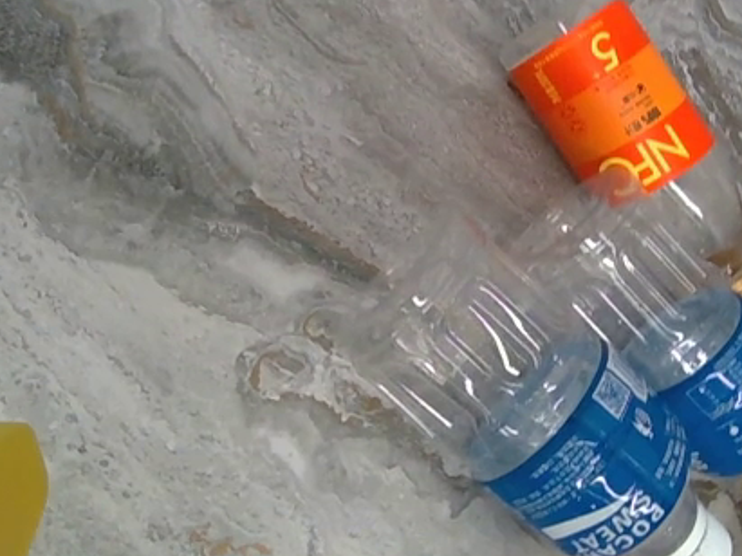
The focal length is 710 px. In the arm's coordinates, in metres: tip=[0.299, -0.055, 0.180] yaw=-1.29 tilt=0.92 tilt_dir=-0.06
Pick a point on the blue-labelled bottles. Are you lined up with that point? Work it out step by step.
Blue-labelled bottles: pixel (593, 441)
Where the gripper would land if lowered straight down: (190, 484)
Gap right in the picture ≈ 0.116 m
Gap up in the picture ≈ 0.013 m
Picture right, in the arm's axes = (cos(yaw), sin(yaw)) = (cos(-1.29), sin(-1.29)) = (0.277, -0.961)
Picture up, in the arm's axes = (-sin(yaw), cos(yaw)) = (0.961, 0.277)
Move = gap right × picture right + gap up × picture up = 0.116 × (0.277, -0.961) + 0.013 × (0.961, 0.277) = (0.045, -0.108) m
Goal = tip + move = (0.299, -0.055) + (0.045, -0.108) = (0.344, -0.163) m
Length of the move = √(0.045² + (-0.108)²) = 0.117 m
Lined up (within 0.02 m)? 0.117 ≥ 0.02, so no
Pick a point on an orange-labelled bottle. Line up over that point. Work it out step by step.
Orange-labelled bottle: pixel (611, 107)
Where the gripper would land if lowered straight down: (190, 484)
Gap right in the picture ≈ 0.144 m
Gap up in the picture ≈ 0.145 m
Picture right, in the arm's axes = (cos(yaw), sin(yaw)) = (cos(-1.29), sin(-1.29)) = (0.277, -0.961)
Picture up, in the arm's axes = (-sin(yaw), cos(yaw)) = (0.961, 0.277)
Move = gap right × picture right + gap up × picture up = 0.144 × (0.277, -0.961) + 0.145 × (0.961, 0.277) = (0.179, -0.098) m
Goal = tip + move = (0.299, -0.055) + (0.179, -0.098) = (0.478, -0.153) m
Length of the move = √(0.179² + (-0.098)²) = 0.204 m
Lined up before the move (within 0.02 m)? 0.204 ≥ 0.02, so no
